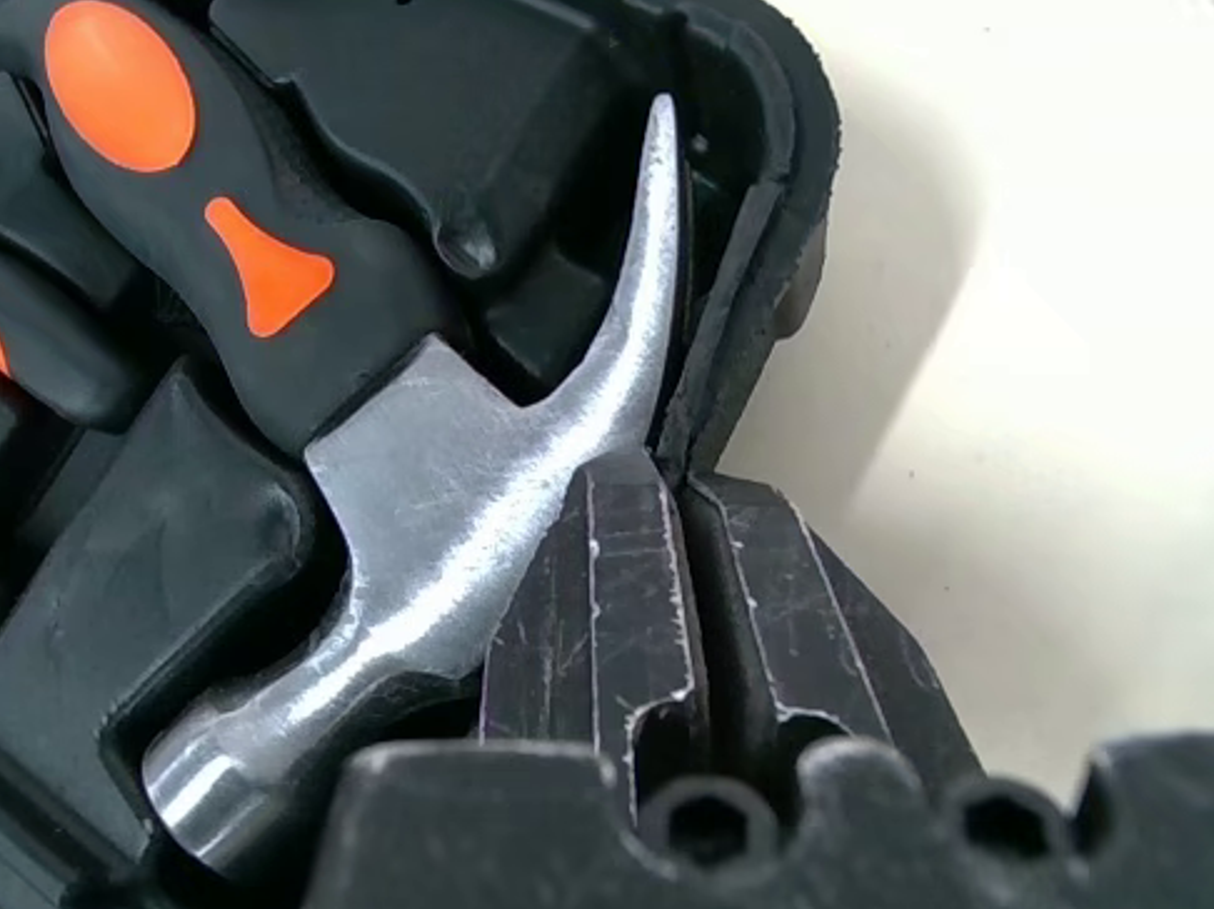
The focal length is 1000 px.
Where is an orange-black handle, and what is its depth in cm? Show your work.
Pixel: (313, 293)
Endpoints: (113, 231), (269, 97)
Span in the image = √((269 - 113)² + (231 - 97)²) = 206 px
True span ≈ 2.8 cm
Distance = focal length · true span / span in the image = 1000 · 2.8 / 206 = 13.6 cm
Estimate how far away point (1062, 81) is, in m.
0.132
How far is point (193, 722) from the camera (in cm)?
11.5
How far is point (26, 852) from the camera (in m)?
0.108
